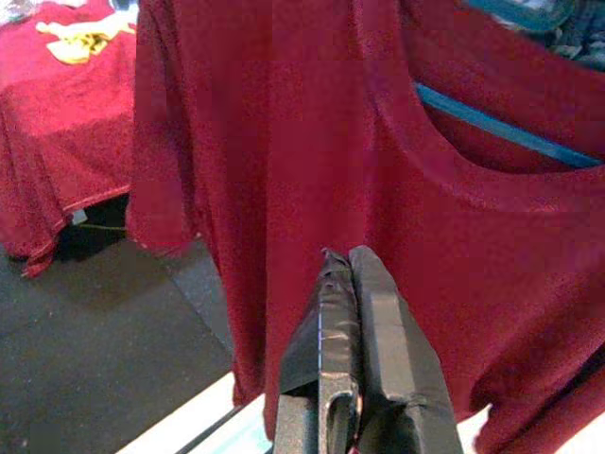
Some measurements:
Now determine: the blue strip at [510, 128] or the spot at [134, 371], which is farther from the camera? The spot at [134, 371]
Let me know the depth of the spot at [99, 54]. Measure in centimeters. 106.6 cm
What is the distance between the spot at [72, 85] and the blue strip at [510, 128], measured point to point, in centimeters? 113.1 cm
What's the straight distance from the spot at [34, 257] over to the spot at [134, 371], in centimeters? 45.8 cm
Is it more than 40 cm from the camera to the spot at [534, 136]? No
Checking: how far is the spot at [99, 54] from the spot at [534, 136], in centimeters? 119.6 cm
